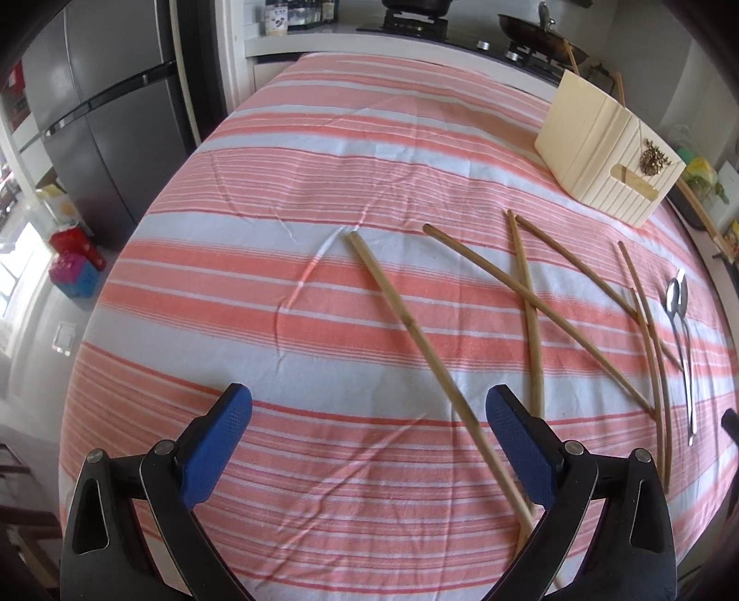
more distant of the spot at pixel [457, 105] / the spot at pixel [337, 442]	The spot at pixel [457, 105]
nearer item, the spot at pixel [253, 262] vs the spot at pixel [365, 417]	The spot at pixel [365, 417]
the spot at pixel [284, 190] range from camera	0.18m
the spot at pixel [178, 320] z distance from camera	0.13m
